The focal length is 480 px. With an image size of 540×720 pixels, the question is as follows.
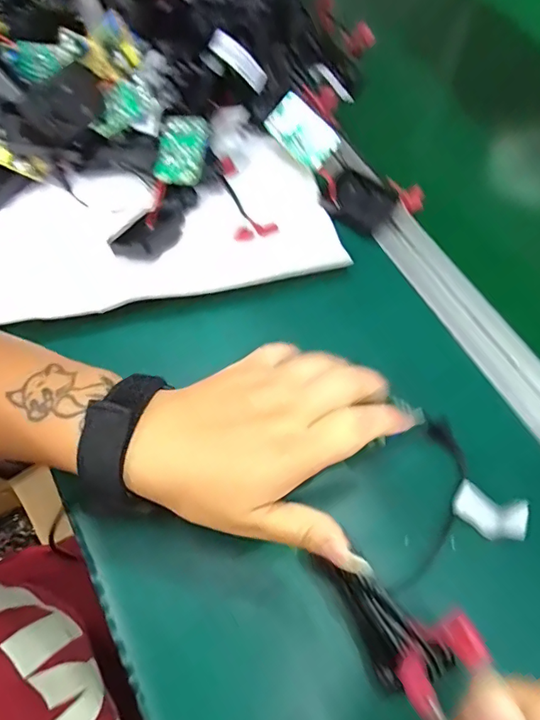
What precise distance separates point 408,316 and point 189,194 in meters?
0.210

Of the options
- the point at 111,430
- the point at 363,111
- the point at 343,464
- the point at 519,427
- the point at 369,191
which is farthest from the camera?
the point at 363,111

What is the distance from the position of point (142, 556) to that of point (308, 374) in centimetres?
16.2

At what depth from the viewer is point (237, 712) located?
26.8 cm

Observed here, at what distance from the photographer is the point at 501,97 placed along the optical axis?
0.978 metres

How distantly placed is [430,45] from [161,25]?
0.652 metres

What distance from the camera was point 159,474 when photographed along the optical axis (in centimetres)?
22.1

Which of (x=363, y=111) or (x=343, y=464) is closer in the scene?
(x=343, y=464)

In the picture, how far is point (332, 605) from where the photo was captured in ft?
0.968

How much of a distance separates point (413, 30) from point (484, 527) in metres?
0.920

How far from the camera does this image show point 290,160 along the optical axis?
1.373ft

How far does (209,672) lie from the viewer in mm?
278

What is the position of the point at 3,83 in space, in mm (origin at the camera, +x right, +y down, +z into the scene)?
(-230, -238, 418)

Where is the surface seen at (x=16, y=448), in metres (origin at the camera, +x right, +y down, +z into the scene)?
(-0.133, 0.047, 0.247)

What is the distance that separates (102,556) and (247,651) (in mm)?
106

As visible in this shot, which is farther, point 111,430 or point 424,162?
point 424,162

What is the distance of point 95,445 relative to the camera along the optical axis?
0.216 metres

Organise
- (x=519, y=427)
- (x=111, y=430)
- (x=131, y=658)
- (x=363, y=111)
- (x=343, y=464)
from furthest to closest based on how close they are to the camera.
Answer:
(x=363, y=111) > (x=519, y=427) > (x=343, y=464) > (x=131, y=658) > (x=111, y=430)

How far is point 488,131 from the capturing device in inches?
40.71

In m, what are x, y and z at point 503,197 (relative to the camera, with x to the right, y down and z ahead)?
(0.539, -0.372, 1.131)

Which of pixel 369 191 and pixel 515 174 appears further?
pixel 515 174

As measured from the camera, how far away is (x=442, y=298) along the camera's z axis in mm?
378

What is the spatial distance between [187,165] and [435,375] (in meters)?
0.258
